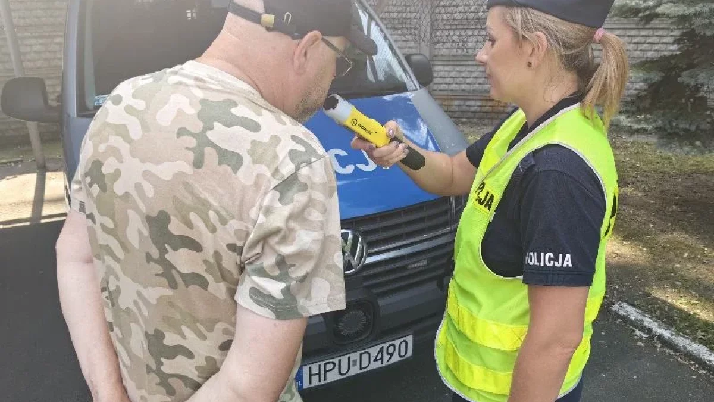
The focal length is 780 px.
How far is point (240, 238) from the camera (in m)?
1.598
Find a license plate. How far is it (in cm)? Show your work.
Position in the image: (353, 363)
Edges: (296, 380), (412, 345)
Size in pixels = sqrt((412 - 296)**2 + (380 - 345)**2) = 121 px
Physical size ~ 48.4 cm
Distance = focal length * physical size / size in pixels = 780 * 48.4 / 121 = 312.0 cm
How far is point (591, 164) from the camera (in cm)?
189.2
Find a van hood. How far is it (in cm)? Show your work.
Position in the image: (363, 171)
Edges: (363, 215), (383, 96)
Size in pixels = sqrt((383 - 363)**2 + (215 - 96)**2) = 121 px
Physical size ~ 50.1 cm
Distance = focal length * physical size / size in pixels = 780 * 50.1 / 121 = 323.0 cm
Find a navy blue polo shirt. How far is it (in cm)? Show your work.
Position in the image: (545, 214)
Edges: (543, 114), (547, 284)
Size in pixels = sqrt((547 - 543)**2 + (284 - 114)**2) = 170 px
Physical size ~ 41.0 cm
Distance = focal length * physical size / size in pixels = 780 * 41.0 / 170 = 188.1 cm
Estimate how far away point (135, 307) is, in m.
1.744
